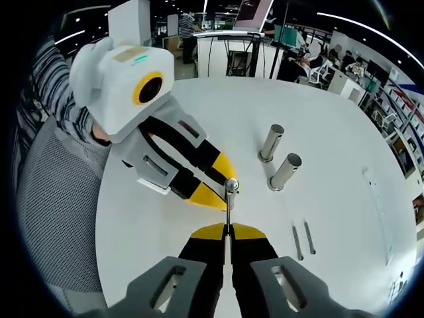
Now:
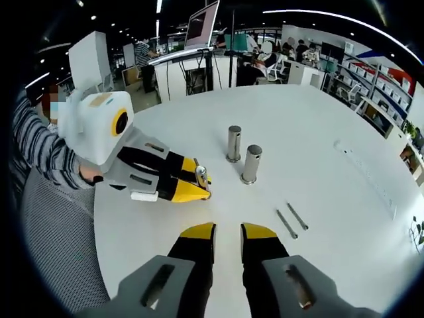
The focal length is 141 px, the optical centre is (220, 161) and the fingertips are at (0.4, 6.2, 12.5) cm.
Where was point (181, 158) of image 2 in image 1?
[217, 152]
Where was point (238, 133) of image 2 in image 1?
[279, 134]
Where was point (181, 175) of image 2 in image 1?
[209, 172]
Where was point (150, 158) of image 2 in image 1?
[178, 141]
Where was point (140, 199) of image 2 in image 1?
[151, 188]
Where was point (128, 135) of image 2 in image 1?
[160, 104]
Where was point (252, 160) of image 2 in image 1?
[288, 169]
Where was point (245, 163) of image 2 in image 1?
[278, 169]
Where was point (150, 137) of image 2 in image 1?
[187, 114]
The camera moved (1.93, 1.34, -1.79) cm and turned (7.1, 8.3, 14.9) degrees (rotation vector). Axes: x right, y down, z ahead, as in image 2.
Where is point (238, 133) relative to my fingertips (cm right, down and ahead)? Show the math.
Match in image 1: (279, 134)
Lens distortion: too large to triangulate
Depth ≈ 20.5 cm
Right of the camera = (x − centre x) × depth / focal length = (238 − 220) × 20.5 / 141 = 2.6 cm
Down from the camera = (y − centre y) × depth / focal length = (133 − 161) × 20.5 / 141 = -4.1 cm
From the fingertips = (right, down, depth) − fingertips = (2.6, -4.1, 20.5) − (0.4, 6.2, 12.5) = (2.2, -10.3, 8.0) cm
If I closed now, would that point be between the fingertips? no
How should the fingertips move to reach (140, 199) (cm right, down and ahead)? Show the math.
Match in image 1: (151, 188)
Lens distortion: too large to triangulate
Depth ≈ 13.3 cm
Right of the camera ≈ -8.8 cm
Down from the camera ≈ 4.2 cm
From the fingertips = (right, down, depth) − fingertips = (-8.8, 4.2, 13.3) − (0.4, 6.2, 12.5) = (-9.2, -2.0, 0.8) cm
If I closed now, would that point be between the fingertips? no
